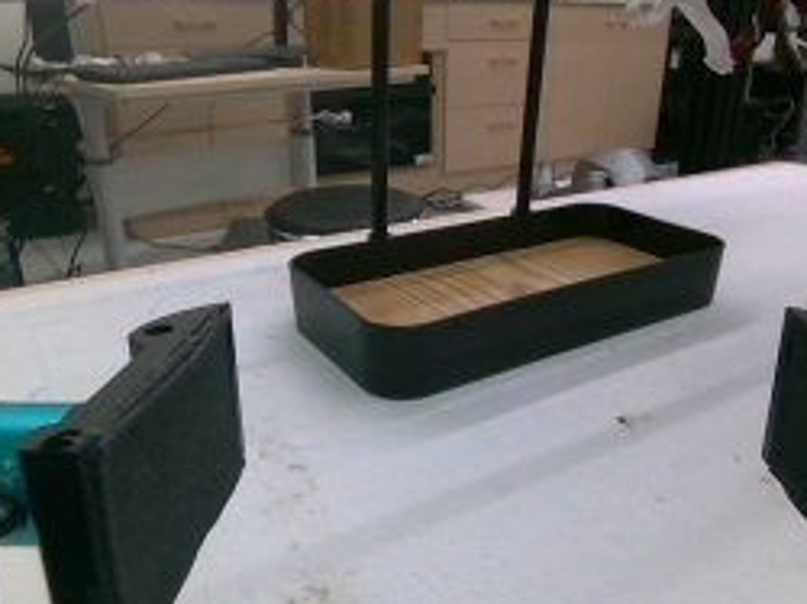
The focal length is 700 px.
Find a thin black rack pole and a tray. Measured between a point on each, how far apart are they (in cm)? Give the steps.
Thin black rack pole: pixel (537, 33), depth ~ 35.1 cm
Tray: pixel (443, 334), depth ~ 25.8 cm
Offset in the image plane ~ 15.5 cm
Depth offset = 35.1 - 25.8 = 9.3 cm
Distance = sqrt(offset in the image plane**2 + depth offset**2) = sqrt(15.5**2 + 9.3**2) = 18.1 cm
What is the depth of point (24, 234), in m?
2.37
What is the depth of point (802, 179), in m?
0.61
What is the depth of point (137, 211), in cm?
178.3
